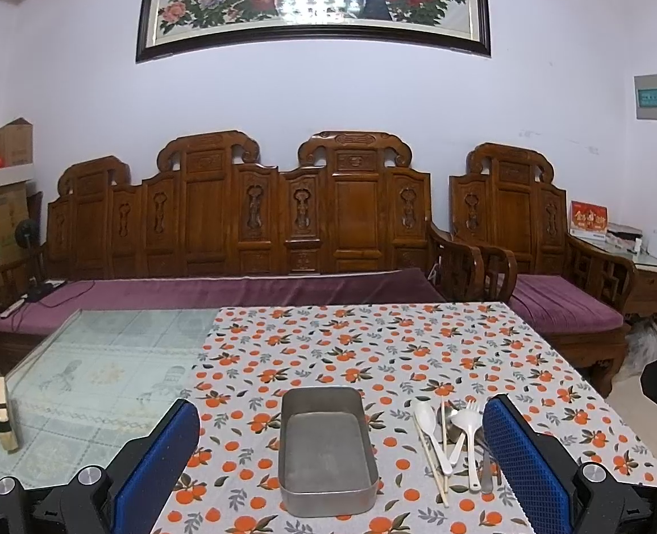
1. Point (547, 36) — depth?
roughly 1.37 m
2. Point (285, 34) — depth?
roughly 1.41 m
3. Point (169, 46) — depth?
roughly 1.39 m
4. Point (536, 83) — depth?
roughly 1.46 m
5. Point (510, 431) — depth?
roughly 0.09 m
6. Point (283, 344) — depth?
roughly 0.76 m
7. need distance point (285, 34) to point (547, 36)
roughly 1.44 m
